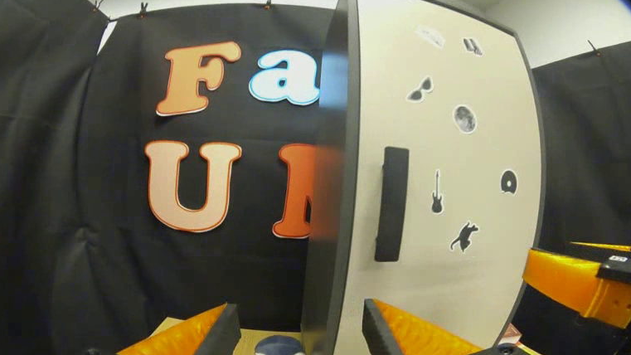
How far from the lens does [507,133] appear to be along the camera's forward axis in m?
0.360

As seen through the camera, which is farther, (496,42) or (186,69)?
(186,69)

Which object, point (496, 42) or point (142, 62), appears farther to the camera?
point (142, 62)

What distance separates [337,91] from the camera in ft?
1.384

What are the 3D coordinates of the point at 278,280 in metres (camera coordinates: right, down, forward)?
(-0.111, 0.361, 0.754)

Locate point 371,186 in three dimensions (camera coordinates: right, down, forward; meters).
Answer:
(0.069, 0.012, 0.324)

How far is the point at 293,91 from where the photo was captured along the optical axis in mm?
830

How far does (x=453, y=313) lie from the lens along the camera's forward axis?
1.111 ft

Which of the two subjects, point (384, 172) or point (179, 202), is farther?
point (179, 202)

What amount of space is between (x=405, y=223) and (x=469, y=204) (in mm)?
115

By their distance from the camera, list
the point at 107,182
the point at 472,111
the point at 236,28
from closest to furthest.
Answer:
the point at 472,111, the point at 107,182, the point at 236,28

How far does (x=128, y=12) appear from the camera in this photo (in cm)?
73.2

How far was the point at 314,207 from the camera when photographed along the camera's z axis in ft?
2.013

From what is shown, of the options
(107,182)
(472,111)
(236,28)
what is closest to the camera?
(472,111)

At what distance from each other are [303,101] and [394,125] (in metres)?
0.558

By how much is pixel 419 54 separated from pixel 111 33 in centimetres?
116.3

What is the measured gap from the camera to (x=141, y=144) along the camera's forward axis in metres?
0.742

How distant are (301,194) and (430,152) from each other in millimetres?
479

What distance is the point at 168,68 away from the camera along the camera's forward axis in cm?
76.6

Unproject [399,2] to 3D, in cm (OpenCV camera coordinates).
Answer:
(15.0, -34.1, 34.6)

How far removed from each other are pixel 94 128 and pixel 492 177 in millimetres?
1103

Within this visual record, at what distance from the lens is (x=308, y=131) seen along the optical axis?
32.08 inches

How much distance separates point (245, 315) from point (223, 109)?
0.777m
